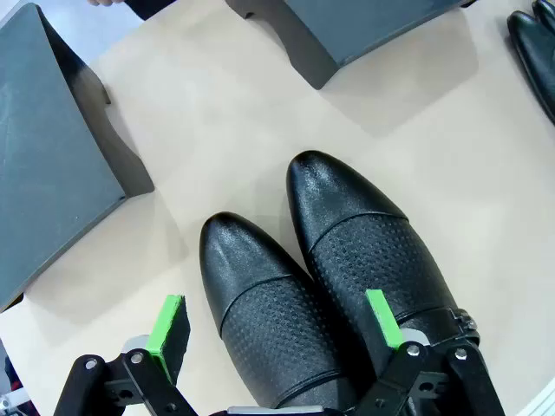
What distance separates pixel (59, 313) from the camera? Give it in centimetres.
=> 26.4 cm.
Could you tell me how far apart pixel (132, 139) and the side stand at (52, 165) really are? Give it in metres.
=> 0.094 m.
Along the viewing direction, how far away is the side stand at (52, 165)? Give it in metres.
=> 0.198 m.
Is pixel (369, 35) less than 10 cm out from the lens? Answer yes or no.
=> No.
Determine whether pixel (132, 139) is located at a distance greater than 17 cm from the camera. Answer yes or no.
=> Yes.
